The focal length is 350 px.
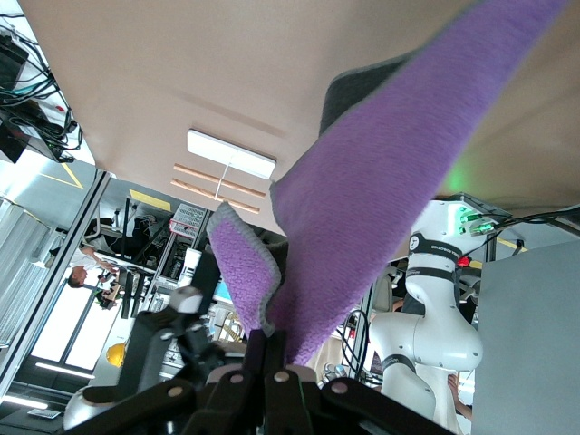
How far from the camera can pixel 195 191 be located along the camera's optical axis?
129.8cm

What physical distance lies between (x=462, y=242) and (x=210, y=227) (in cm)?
81.9

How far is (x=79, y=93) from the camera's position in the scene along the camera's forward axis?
2.868 feet

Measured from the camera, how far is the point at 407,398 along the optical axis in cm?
71.8

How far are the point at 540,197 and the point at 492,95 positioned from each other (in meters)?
0.751

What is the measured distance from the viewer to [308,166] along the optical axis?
7.36 inches

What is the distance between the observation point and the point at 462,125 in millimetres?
167

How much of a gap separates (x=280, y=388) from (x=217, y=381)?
0.023m

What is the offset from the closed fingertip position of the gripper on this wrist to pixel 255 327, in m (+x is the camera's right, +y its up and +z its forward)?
(-0.007, 0.007, 0.006)

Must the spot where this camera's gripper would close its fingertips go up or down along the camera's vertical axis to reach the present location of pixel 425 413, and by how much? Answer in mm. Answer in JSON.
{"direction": "down", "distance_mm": 336}

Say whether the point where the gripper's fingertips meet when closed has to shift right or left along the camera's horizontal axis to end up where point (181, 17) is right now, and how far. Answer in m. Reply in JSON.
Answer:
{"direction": "left", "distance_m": 0.172}

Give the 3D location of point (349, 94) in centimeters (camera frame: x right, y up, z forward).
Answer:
(4.6, 10.0, 28.2)

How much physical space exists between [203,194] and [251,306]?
1176mm

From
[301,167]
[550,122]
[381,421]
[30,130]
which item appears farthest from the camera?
[30,130]

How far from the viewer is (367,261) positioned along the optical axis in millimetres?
163

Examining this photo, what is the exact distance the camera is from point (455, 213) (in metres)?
0.852

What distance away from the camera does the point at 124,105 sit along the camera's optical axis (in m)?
0.872

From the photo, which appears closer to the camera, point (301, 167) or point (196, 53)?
point (301, 167)

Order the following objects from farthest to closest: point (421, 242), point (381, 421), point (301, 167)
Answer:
point (421, 242) > point (301, 167) > point (381, 421)

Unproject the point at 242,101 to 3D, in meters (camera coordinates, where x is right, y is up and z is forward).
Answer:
(-0.105, 0.248, 0.735)

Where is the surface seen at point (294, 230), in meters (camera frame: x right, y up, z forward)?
(0.001, -0.006, 0.180)

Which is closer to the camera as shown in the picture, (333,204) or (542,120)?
(333,204)

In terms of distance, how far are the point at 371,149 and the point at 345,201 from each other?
0.029 m

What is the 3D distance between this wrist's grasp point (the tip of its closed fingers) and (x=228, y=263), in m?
0.044

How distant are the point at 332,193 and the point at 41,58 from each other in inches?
37.43

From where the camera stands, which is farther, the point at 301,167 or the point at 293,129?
the point at 293,129

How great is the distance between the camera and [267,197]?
1.156 metres
